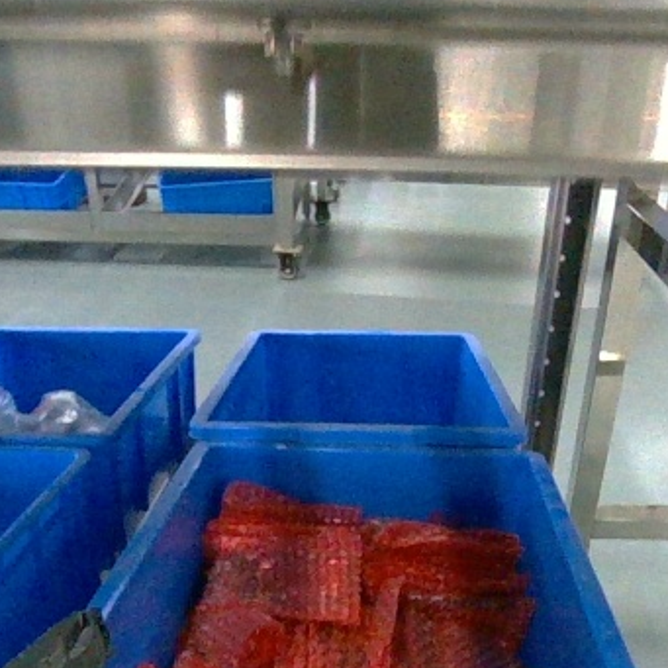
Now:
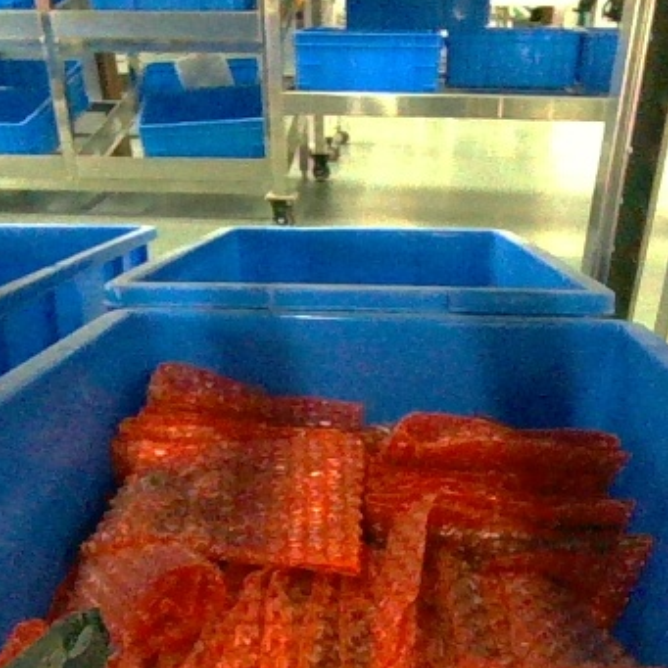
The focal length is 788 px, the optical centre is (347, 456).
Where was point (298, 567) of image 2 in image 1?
[324, 621]
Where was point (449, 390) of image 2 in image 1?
[418, 495]
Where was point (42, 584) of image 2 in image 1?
[174, 629]
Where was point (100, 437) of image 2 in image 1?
[196, 533]
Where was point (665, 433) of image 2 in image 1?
[542, 538]
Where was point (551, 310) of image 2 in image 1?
[487, 443]
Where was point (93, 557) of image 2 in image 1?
[203, 613]
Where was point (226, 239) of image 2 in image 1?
[257, 347]
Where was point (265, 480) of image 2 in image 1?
[302, 565]
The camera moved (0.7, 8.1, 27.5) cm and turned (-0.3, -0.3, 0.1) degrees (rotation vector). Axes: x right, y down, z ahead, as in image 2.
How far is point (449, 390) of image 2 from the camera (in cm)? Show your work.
In image 1: (418, 495)
Lens distortion: small
Corrected for the turn = (418, 495) rotated by (0.3, 0.3, -0.1) degrees = (422, 491)
Shift in y = 491 − 390 = 101 px
Pixels from centre = 491 − 456 = 35 px
Depth = (focal length × move down − pixels from centre × move ahead) ÷ shift = (788 × 8.1 − 35 × 27.5) ÷ 101 = (6382.8 − 962.5) ÷ 101 = 5420.3 ÷ 101 = 53.7 cm
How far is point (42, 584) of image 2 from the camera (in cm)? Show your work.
In image 1: (174, 629)
Lens distortion: small
Corrected for the turn = (174, 629) rotated by (0.3, 0.3, -0.1) degrees = (179, 625)
Shift in x = 179 − 42 = 137 px
Pixels from centre = 179 − 347 = -168 px
Depth = (focal length × move right − pixels from centre × move ahead) ÷ shift = (788 × 0.7 − (-168) × 27.5) ÷ 137 = (551.6 − (-4620)) ÷ 137 = 5171.6 ÷ 137 = 37.7 cm
